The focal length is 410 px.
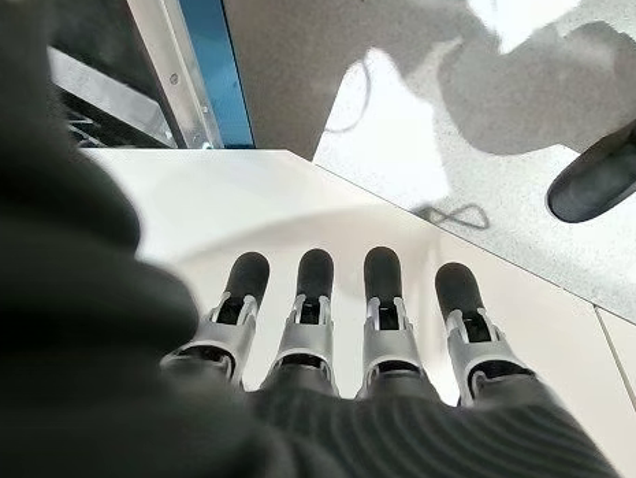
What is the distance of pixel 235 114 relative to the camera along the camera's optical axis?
414mm

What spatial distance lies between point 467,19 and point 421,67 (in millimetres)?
67

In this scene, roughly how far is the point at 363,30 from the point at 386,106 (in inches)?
3.81

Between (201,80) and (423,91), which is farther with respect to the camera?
(423,91)

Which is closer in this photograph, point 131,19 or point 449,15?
point 131,19

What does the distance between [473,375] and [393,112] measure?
505mm

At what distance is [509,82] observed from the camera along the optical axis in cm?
47.7

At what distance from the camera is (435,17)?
0.499m

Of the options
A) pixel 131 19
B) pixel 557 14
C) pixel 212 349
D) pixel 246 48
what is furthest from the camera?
pixel 246 48

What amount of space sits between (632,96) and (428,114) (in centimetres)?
20.9

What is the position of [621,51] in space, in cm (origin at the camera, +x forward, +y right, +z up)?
(42.4, 30.7, 18.9)

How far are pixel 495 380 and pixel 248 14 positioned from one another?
0.656 m

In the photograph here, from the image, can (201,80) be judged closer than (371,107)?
Yes

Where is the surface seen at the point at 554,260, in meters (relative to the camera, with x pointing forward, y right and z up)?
(0.489, 0.286, -0.027)

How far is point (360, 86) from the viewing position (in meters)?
0.560

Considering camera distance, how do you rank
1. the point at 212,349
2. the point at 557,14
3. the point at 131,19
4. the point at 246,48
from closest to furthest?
the point at 212,349, the point at 131,19, the point at 557,14, the point at 246,48

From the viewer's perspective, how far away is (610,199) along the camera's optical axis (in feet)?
1.390

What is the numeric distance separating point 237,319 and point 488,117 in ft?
1.576

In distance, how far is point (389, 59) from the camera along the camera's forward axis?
0.535 m

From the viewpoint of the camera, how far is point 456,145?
1.695 ft

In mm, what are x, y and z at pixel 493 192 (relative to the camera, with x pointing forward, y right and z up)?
(507, 216, 57)

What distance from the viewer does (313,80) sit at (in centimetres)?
58.9

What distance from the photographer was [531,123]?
475 mm
